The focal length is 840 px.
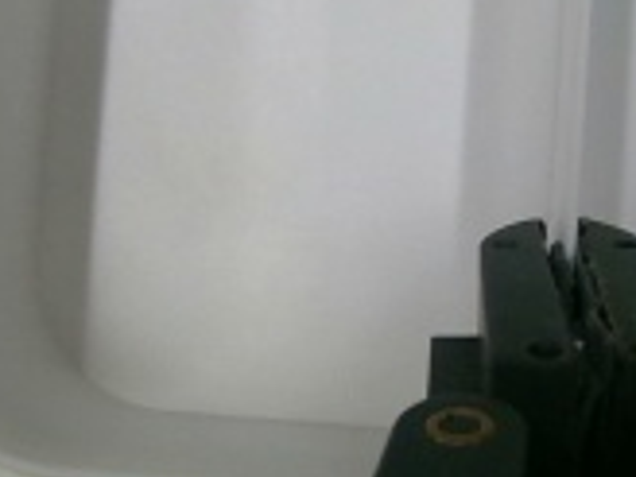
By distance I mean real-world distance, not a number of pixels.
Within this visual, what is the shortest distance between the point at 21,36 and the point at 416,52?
0.267 ft

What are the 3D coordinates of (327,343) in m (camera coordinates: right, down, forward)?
(0.003, 0.023, 0.186)

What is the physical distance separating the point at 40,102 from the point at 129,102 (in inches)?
0.71

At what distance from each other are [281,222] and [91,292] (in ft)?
0.15

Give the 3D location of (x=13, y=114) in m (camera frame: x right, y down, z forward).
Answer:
(-0.060, -0.025, 0.184)

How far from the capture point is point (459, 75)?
184 millimetres

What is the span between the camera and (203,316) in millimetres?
192

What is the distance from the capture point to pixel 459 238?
0.18 m

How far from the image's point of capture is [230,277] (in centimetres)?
19.2

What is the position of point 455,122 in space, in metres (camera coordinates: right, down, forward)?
(0.031, -0.026, 0.184)

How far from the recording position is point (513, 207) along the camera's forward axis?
18.0cm

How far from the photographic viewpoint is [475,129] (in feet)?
0.60

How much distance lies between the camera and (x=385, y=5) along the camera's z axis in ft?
0.62

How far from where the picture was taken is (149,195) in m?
0.20

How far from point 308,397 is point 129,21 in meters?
0.09

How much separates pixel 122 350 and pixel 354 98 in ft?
0.25

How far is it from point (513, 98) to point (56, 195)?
101 millimetres

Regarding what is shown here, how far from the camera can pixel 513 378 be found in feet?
0.25
